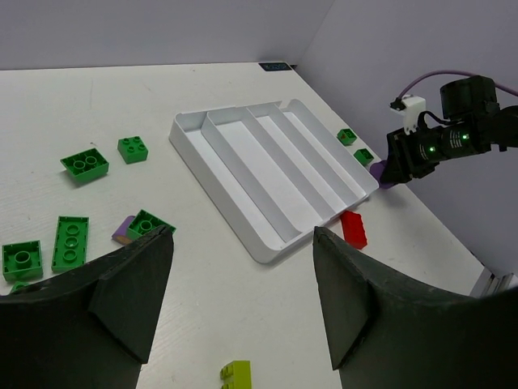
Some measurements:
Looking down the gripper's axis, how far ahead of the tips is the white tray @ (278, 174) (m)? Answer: Something like 0.315 metres.
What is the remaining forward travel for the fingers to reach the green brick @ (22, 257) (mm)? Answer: The green brick @ (22, 257) is 72 millimetres ahead.
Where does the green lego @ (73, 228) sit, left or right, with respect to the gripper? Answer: The green lego @ (73, 228)? left.
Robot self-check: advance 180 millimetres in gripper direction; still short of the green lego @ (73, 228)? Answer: no
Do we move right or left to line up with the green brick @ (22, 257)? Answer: Left, judging by the image.
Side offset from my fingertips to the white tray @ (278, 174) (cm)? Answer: About 4.8 centimetres to the right.
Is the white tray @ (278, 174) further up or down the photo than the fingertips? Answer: The white tray @ (278, 174) is further up in the photo.
